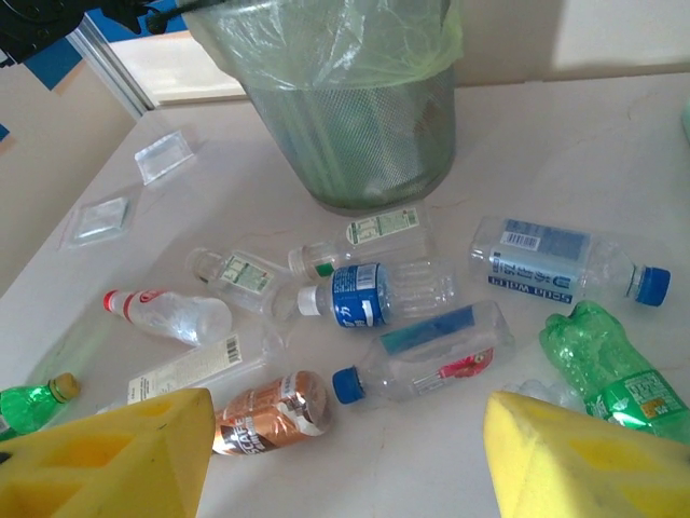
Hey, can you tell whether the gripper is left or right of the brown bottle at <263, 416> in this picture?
Right.

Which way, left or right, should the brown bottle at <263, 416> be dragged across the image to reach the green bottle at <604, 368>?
Right.

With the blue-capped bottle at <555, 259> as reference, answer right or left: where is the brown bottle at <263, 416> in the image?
Left.

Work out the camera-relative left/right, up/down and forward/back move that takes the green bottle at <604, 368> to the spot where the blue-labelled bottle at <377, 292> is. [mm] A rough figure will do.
162 mm left; 50 mm up; 88 mm forward.

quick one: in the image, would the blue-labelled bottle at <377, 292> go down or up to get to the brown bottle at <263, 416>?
Down.

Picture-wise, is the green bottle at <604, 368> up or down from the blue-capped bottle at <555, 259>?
Down.

